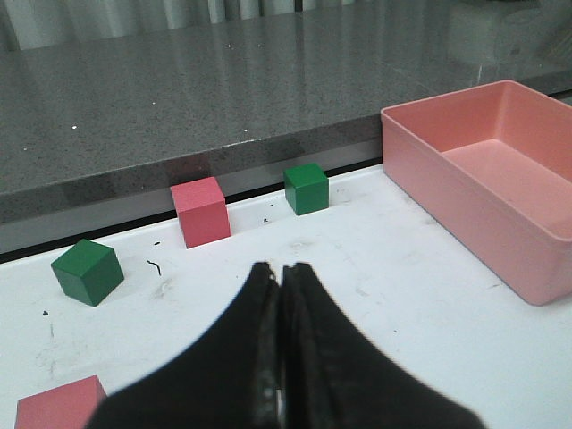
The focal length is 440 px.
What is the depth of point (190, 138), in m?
0.603
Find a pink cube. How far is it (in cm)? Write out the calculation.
Location: (199, 198)
Endpoints: (194, 181), (210, 241)
Apparent span = √((210 - 194)² + (241 - 181)²) = 62 px
Real span ≈ 8.1 cm
Distance = focal length · real span / apparent span = 440 · 8.1 / 62 = 57.5 cm
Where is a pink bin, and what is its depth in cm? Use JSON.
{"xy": [481, 154], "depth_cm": 70.4}
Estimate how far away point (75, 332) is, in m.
0.466
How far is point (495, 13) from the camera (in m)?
1.048
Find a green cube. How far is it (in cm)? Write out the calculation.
Location: (88, 273)
Endpoints: (64, 292), (113, 252)
Apparent span = √((113 - 64)² + (292 - 252)²) = 63 px
Real span ≈ 7.1 cm
Distance = focal length · real span / apparent span = 440 · 7.1 / 63 = 49.6 cm
